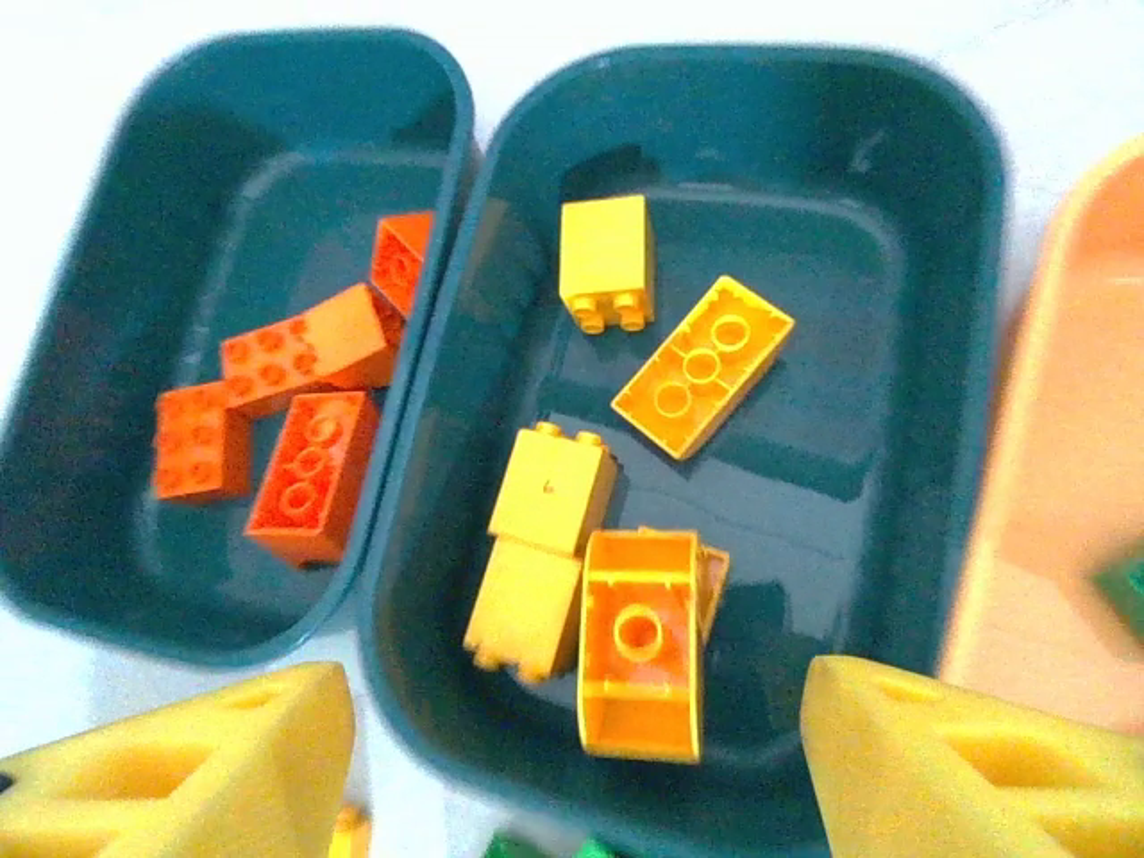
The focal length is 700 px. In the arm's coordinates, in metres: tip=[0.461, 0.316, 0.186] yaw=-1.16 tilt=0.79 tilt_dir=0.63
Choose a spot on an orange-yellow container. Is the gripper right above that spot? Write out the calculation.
Orange-yellow container: at (1034, 639)
Going straight down, the gripper lands at: (652, 674)
Offset right in the picture ~ 0.115 m
Offset up in the picture ~ 0.009 m
Picture right, in the arm's axes = (cos(yaw), sin(yaw)) = (cos(-1.16), sin(-1.16)) = (0.399, -0.917)
Picture up, in the arm's axes = (-sin(yaw), cos(yaw)) = (0.917, 0.399)
Move = offset right * picture right + offset up * picture up = 0.115 * (0.399, -0.917) + 0.009 * (0.917, 0.399) = (0.054, -0.102) m
New position = tip + move = (0.461, 0.316) + (0.054, -0.102) = (0.515, 0.214) m
Length of the move = sqrt(0.054**2 + (-0.102)**2) = 0.115 m
Lined up (within 0.02 m)? 0.115 >= 0.02, so no
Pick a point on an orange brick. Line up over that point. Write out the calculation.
Orange brick: at (299, 519)
Going straight down, the gripper lands at: (652, 674)
Offset right in the picture ~ -0.133 m
Offset up in the picture ~ 0.053 m
Picture right, in the arm's axes = (cos(yaw), sin(yaw)) = (cos(-1.16), sin(-1.16)) = (0.399, -0.917)
Picture up, in the arm's axes = (-sin(yaw), cos(yaw)) = (0.917, 0.399)
Move = offset right * picture right + offset up * picture up = -0.133 * (0.399, -0.917) + 0.053 * (0.917, 0.399) = (-0.004, 0.143) m
New position = tip + move = (0.461, 0.316) + (-0.004, 0.143) = (0.457, 0.459) m
Length of the move = sqrt((-0.004)**2 + 0.143**2) = 0.143 m
Lined up before the move (within 0.02 m)? 0.143 >= 0.02, so no
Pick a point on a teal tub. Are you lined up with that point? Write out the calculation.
Teal tub: at (828, 177)
Going straight down, the gripper lands at: (652, 674)
Offset right in the picture ~ 0.069 m
Offset up in the picture ~ 0.176 m
Picture right, in the arm's axes = (cos(yaw), sin(yaw)) = (cos(-1.16), sin(-1.16)) = (0.399, -0.917)
Picture up, in the arm's axes = (-sin(yaw), cos(yaw)) = (0.917, 0.399)
Move = offset right * picture right + offset up * picture up = 0.069 * (0.399, -0.917) + 0.176 * (0.917, 0.399) = (0.189, 0.007) m
New position = tip + move = (0.461, 0.316) + (0.189, 0.007) = (0.650, 0.323) m
Length of the move = sqrt(0.189**2 + 0.007**2) = 0.189 m
Lined up (within 0.02 m)? 0.189 >= 0.02, so no
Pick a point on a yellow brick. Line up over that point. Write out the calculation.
Yellow brick: at (605, 233)
Going straight down, the gripper lands at: (652, 674)
Offset right in the picture ~ -0.014 m
Offset up in the picture ~ 0.154 m
Picture right, in the arm's axes = (cos(yaw), sin(yaw)) = (cos(-1.16), sin(-1.16)) = (0.399, -0.917)
Picture up, in the arm's axes = (-sin(yaw), cos(yaw)) = (0.917, 0.399)
Move = offset right * picture right + offset up * picture up = -0.014 * (0.399, -0.917) + 0.154 * (0.917, 0.399) = (0.136, 0.074) m
New position = tip + move = (0.461, 0.316) + (0.136, 0.074) = (0.597, 0.390) m
Length of the move = sqrt(0.136**2 + 0.074**2) = 0.155 m
Lined up before the move (within 0.02 m)? 0.155 >= 0.02, so no
